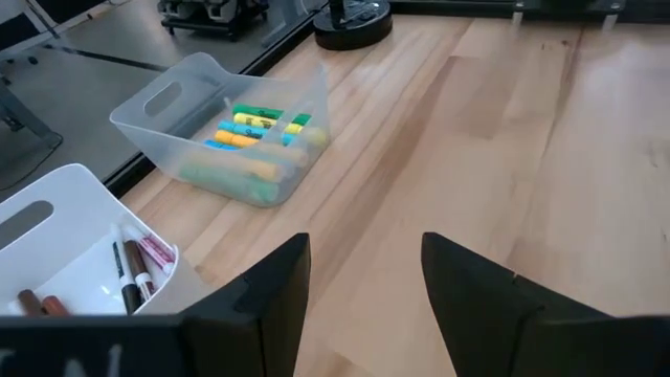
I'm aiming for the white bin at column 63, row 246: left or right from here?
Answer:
left
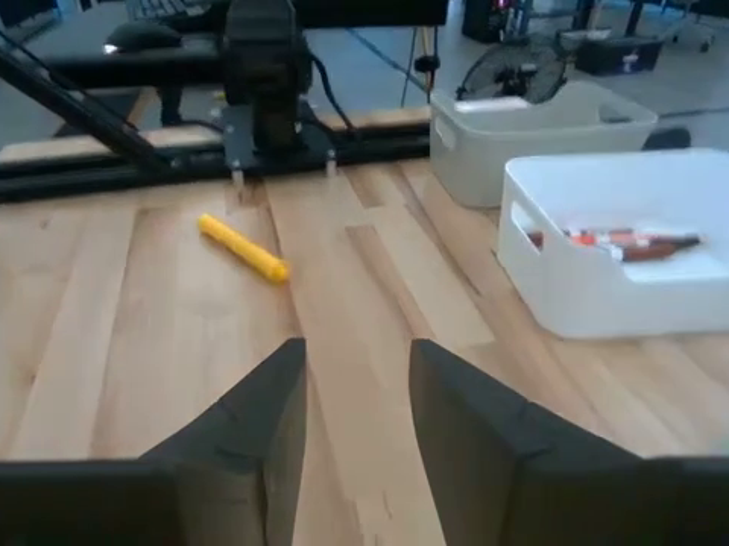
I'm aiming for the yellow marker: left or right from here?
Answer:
left
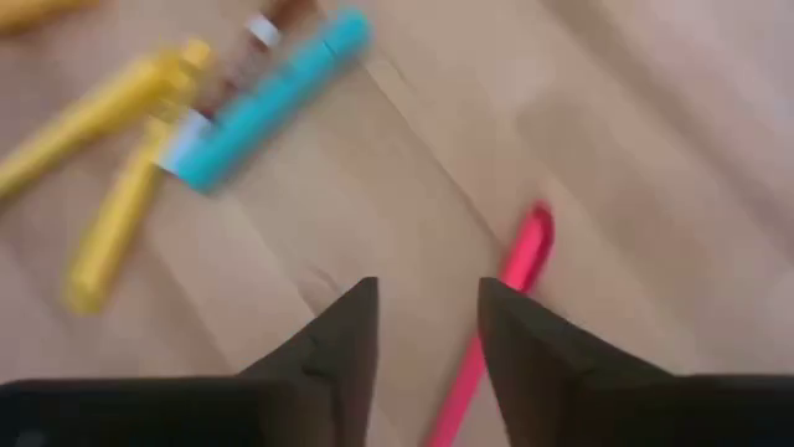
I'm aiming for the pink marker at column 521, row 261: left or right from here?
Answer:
right
